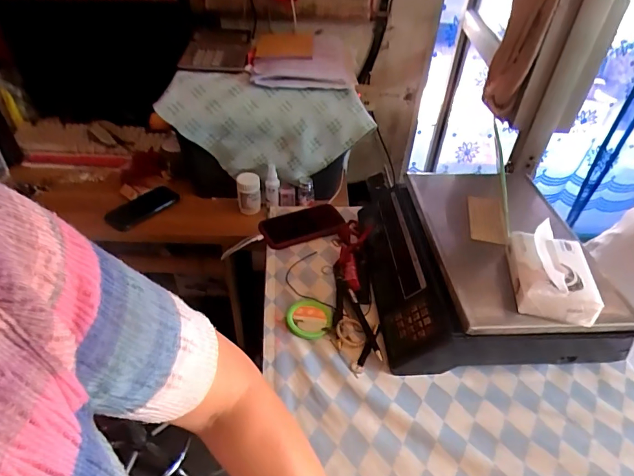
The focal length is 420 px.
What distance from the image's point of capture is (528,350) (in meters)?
0.542

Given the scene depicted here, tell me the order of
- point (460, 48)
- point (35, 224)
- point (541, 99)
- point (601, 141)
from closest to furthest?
1. point (35, 224)
2. point (541, 99)
3. point (460, 48)
4. point (601, 141)

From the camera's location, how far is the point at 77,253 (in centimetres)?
23.8

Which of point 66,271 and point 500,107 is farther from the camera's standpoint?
point 500,107

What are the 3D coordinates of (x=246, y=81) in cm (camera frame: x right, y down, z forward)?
(-17.1, -38.1, 101.3)

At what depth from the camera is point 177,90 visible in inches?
37.95

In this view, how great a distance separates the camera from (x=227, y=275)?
1.171m

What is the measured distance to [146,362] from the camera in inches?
10.67

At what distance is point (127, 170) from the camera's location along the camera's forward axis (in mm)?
1196

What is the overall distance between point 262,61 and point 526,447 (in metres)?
0.975

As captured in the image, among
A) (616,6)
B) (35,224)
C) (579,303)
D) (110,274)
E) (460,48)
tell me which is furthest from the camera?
(460,48)

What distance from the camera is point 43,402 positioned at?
0.202 meters

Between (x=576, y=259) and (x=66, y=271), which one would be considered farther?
(x=576, y=259)

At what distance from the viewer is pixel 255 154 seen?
3.326ft

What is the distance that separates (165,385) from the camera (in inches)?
11.28

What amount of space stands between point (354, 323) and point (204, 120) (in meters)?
0.615

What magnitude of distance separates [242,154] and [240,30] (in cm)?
49.0

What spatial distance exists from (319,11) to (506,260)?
3.629ft

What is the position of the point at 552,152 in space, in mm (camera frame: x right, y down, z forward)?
(1052, -381, 1865)

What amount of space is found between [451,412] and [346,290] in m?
0.234

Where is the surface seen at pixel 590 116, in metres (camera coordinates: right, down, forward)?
(1.115, -0.496, 1.697)

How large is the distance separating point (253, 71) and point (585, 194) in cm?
174.3

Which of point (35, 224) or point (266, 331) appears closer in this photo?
point (35, 224)
